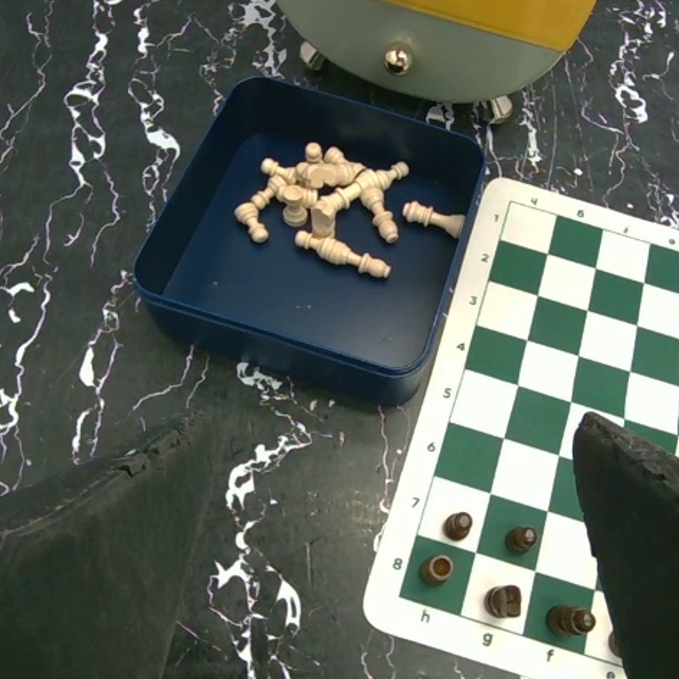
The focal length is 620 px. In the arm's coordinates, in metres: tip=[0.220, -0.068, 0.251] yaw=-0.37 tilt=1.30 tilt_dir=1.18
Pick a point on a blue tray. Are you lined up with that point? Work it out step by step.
Blue tray: at (253, 301)
Spot straight below the gripper: (357, 545)
Error right in the image ≈ -0.075 m
Error up in the image ≈ 0.158 m
Image right, in the arm's axes = (cos(yaw), sin(yaw)) = (cos(-0.37), sin(-0.37)) = (0.932, -0.362)
Image up, in the arm's axes = (-sin(yaw), cos(yaw)) = (0.362, 0.932)
Move = error right * image right + error up * image up = -0.075 * (0.932, -0.362) + 0.158 * (0.362, 0.932) = (-0.013, 0.174) m
Goal = tip + move = (0.220, -0.068) + (-0.013, 0.174) = (0.207, 0.106) m
Distance to move = sqrt((-0.013)^2 + 0.174^2) = 0.174 m
Lined up (within 0.02 m)? 0.174 >= 0.02, so no
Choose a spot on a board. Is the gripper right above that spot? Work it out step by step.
Board: at (626, 320)
Spot straight below the gripper: (357, 545)
Error right in the image ≈ 0.186 m
Error up in the image ≈ 0.157 m
Image right, in the arm's axes = (cos(yaw), sin(yaw)) = (cos(-0.37), sin(-0.37)) = (0.932, -0.362)
Image up, in the arm's axes = (-sin(yaw), cos(yaw)) = (0.362, 0.932)
Move = error right * image right + error up * image up = 0.186 * (0.932, -0.362) + 0.157 * (0.362, 0.932) = (0.230, 0.079) m
Goal = tip + move = (0.220, -0.068) + (0.230, 0.079) = (0.450, 0.011) m
Distance to move = sqrt(0.230^2 + 0.079^2) = 0.243 m
Lined up (within 0.02 m)? 0.243 >= 0.02, so no
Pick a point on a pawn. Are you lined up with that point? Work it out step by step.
Pawn: at (419, 215)
Spot straight below the gripper: (357, 545)
Error right in the image ≈ 0.036 m
Error up in the image ≈ 0.225 m
Image right, in the arm's axes = (cos(yaw), sin(yaw)) = (cos(-0.37), sin(-0.37)) = (0.932, -0.362)
Image up, in the arm's axes = (-sin(yaw), cos(yaw)) = (0.362, 0.932)
Move = error right * image right + error up * image up = 0.036 * (0.932, -0.362) + 0.225 * (0.362, 0.932) = (0.115, 0.197) m
Goal = tip + move = (0.220, -0.068) + (0.115, 0.197) = (0.335, 0.129) m
Distance to move = sqrt(0.115^2 + 0.197^2) = 0.228 m
Lined up (within 0.02 m)? 0.228 >= 0.02, so no
